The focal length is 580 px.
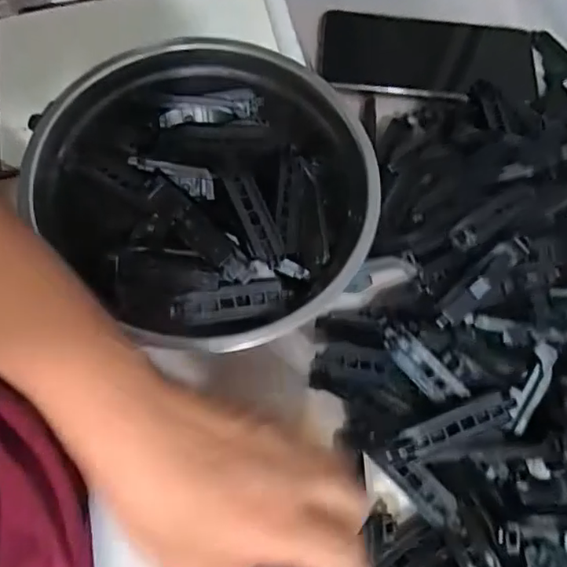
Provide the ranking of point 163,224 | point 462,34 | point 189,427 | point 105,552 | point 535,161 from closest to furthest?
point 189,427
point 105,552
point 163,224
point 535,161
point 462,34

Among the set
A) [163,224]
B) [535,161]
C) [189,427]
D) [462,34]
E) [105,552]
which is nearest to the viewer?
[189,427]

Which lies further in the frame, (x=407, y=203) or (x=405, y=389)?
(x=407, y=203)

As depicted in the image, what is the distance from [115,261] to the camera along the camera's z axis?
32.4 centimetres

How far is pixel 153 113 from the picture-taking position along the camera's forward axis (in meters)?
0.36

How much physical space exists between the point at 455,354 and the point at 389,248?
76 millimetres

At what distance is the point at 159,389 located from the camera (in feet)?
0.79

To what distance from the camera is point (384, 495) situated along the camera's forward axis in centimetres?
34.3

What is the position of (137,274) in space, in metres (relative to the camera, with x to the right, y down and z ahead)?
(-0.082, -0.005, 0.327)

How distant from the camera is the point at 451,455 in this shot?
32.9cm

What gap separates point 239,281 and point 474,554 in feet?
0.63

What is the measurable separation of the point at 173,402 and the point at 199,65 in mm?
241

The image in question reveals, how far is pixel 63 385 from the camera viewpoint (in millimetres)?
232

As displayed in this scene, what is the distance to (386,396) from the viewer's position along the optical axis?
0.34 meters

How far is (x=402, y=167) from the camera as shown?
396 millimetres

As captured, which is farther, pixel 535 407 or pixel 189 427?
pixel 535 407

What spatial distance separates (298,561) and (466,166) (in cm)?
27.8

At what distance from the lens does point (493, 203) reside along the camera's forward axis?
1.222ft

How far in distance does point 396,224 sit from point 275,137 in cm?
9.4

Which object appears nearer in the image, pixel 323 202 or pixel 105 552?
pixel 105 552

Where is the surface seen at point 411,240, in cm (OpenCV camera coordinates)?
(8.0, -2.7, 36.7)

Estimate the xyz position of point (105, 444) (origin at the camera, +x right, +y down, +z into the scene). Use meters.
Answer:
(-0.070, 0.063, 0.229)

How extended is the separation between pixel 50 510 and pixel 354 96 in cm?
34.8
